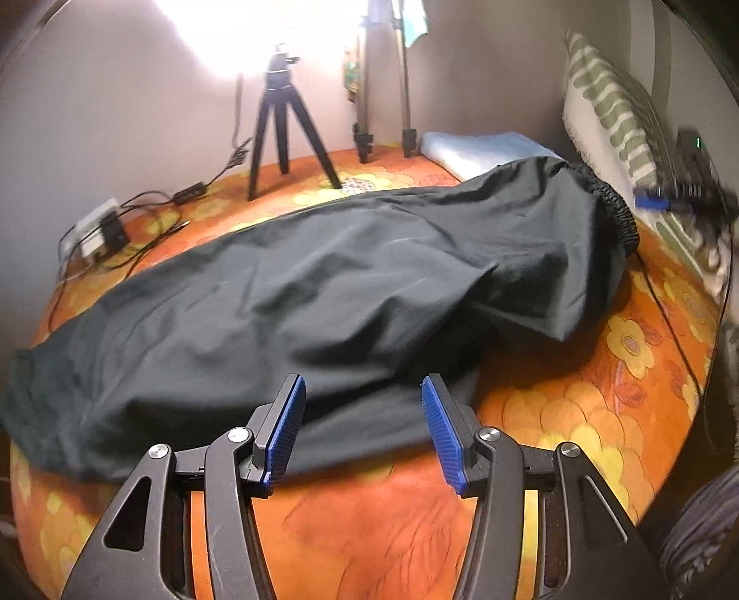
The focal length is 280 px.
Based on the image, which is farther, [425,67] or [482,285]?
[425,67]

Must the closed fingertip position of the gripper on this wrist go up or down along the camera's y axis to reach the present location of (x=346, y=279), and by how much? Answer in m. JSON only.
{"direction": "up", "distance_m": 0.053}

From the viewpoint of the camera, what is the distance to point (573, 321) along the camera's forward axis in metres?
0.158

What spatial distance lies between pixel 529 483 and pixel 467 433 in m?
0.027

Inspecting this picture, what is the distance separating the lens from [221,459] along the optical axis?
2.43 inches

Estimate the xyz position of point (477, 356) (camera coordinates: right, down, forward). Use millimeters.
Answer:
(69, 32, 166)

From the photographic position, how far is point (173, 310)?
199mm

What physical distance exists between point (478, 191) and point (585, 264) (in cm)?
14.4

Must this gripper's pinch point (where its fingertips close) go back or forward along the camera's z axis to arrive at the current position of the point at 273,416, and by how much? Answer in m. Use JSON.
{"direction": "back", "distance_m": 0.046}

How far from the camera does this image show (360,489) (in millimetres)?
124

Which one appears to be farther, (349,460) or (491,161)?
(491,161)

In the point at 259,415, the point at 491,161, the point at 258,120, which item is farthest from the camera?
the point at 491,161

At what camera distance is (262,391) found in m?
0.144

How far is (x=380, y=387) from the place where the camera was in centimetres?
15.9

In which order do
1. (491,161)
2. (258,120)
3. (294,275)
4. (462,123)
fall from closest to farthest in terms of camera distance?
(294,275)
(258,120)
(491,161)
(462,123)

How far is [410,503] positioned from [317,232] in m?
0.222

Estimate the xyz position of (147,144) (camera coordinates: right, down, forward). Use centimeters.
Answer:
(-37.3, -27.3, 31.5)

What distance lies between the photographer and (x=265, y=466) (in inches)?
2.60

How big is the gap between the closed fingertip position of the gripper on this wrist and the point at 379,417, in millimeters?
33

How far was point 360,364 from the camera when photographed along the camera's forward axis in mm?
162

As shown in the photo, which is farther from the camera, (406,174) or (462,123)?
(462,123)

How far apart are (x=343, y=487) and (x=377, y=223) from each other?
0.687 feet

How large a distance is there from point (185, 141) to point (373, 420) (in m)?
0.502

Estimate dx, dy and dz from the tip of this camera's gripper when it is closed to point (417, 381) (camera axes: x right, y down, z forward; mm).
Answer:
(30, 10, 30)

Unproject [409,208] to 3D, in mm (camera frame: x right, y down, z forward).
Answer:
(44, -98, 275)

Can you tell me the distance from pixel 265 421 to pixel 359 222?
0.204 m

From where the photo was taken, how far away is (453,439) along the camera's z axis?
0.075 m
